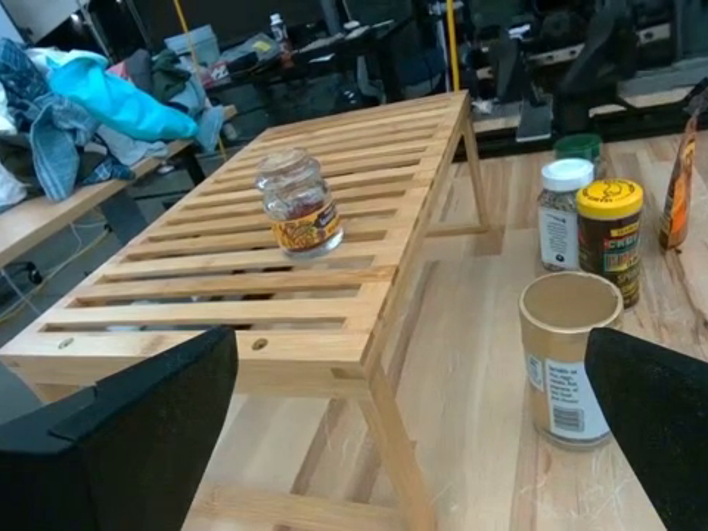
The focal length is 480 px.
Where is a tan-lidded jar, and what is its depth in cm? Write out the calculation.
Pixel: (573, 301)
Edge pixels: (571, 272), (571, 447)
Size in pixels = 447 - 272 = 175 px
True size ≈ 12.2 cm
Distance = focal length · true size / size in pixels = 480 · 12.2 / 175 = 33.5 cm
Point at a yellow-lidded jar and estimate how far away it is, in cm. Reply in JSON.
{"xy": [608, 198], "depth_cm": 37.2}
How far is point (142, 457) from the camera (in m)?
0.068
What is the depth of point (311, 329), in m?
0.240
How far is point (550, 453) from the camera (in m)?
0.347
